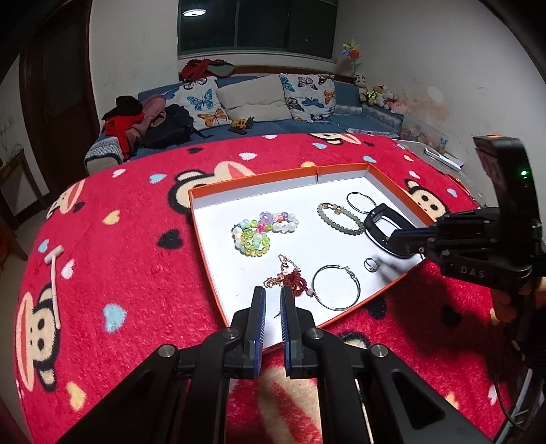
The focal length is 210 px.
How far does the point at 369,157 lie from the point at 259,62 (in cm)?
232.2

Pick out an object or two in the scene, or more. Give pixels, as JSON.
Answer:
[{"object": "colourful bead bracelet", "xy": [261, 232]}, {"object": "small thin pin", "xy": [276, 315]}, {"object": "white T-shaped stick", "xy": [55, 283]}, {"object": "ring", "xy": [372, 265]}, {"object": "white floor", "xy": [218, 294]}]

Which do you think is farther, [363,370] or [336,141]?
[336,141]

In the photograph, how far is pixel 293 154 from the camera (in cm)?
37.5

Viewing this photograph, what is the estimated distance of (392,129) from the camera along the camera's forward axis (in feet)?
5.390

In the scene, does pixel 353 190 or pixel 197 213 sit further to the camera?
pixel 353 190

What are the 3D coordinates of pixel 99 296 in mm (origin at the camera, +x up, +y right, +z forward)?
(-63, -186, 160)

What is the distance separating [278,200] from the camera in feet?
0.894

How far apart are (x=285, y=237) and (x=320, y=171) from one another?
130mm

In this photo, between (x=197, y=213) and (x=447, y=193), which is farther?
(x=447, y=193)

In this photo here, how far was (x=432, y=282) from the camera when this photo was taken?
0.673 feet

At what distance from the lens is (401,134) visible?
5.144 feet

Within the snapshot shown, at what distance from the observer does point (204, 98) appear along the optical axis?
1286mm

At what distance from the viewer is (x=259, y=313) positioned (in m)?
0.097

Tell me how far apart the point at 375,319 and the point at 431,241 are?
8.9 cm

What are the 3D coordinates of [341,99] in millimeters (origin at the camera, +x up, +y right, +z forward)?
(1484, 723, 1806)

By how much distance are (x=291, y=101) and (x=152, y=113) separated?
1148 millimetres

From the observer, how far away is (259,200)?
26.8 cm
